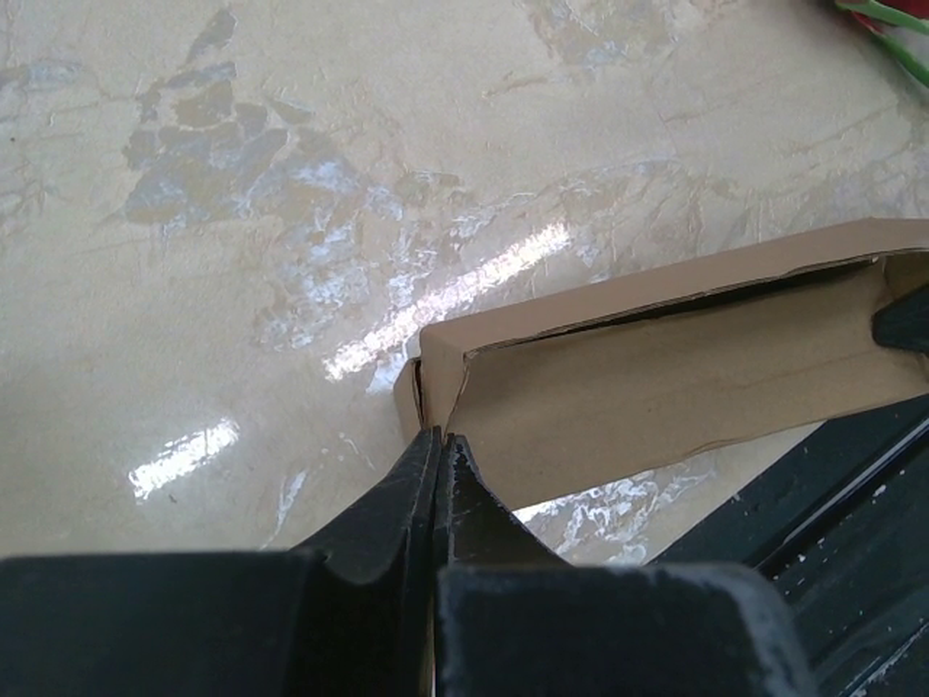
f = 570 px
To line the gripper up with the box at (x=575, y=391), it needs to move 4.2 centimeters to the right.
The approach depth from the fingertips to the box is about 3.5 centimeters.
